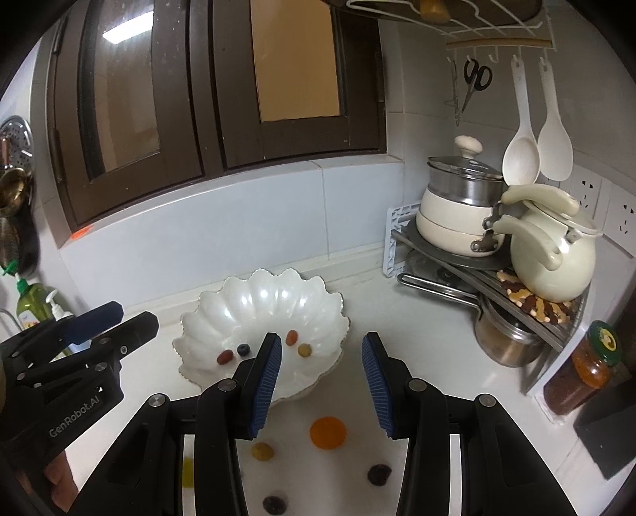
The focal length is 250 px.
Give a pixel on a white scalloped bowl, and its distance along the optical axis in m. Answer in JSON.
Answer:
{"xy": [274, 302], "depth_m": 0.466}

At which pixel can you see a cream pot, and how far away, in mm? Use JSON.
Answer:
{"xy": [457, 214], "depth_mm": 330}

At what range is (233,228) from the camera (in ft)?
1.398

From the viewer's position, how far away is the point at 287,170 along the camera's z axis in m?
0.423

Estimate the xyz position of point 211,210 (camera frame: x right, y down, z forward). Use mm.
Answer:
(-195, -109, 393)

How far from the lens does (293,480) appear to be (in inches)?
8.54

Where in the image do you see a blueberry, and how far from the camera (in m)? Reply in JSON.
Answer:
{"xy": [243, 349], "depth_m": 0.373}

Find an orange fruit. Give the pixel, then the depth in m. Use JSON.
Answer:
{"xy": [328, 432], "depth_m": 0.247}

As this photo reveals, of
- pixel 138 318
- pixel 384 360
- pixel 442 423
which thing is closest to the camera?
pixel 442 423

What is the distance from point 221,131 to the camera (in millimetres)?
380

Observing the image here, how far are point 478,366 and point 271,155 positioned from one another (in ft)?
1.775

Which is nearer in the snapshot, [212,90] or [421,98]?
[212,90]

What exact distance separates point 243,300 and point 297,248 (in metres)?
0.150

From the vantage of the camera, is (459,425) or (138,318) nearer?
(459,425)

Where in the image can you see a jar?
(588, 365)

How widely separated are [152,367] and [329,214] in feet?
1.527

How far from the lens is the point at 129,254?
367mm

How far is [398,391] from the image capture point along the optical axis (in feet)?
0.246

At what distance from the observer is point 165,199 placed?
36.8 cm

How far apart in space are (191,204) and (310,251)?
256mm

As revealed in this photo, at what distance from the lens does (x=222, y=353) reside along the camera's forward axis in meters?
0.364

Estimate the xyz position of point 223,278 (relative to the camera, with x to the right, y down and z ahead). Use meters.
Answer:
(-0.199, 0.013, 0.472)

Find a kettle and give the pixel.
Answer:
(553, 254)
